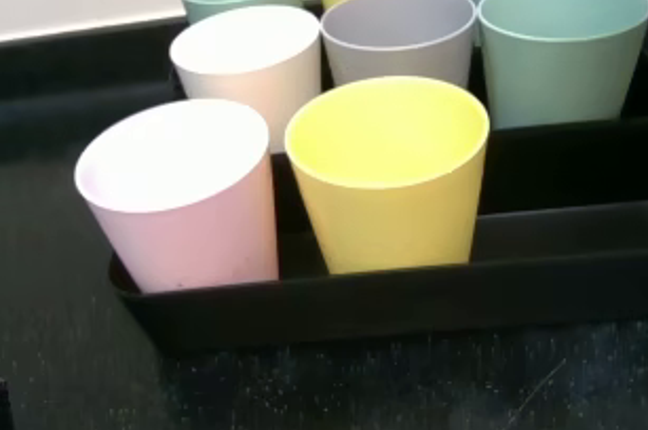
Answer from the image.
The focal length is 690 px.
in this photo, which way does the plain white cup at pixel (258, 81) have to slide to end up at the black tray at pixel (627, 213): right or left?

right

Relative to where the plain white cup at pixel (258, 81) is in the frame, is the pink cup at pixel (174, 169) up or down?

down

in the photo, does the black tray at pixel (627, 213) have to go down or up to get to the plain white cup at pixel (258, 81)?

up

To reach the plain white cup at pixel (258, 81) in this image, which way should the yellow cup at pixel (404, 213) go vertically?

up

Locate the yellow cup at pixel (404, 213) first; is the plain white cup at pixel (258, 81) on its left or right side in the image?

left

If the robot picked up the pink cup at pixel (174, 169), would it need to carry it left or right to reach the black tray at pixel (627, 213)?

right

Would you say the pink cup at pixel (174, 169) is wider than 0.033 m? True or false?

True.

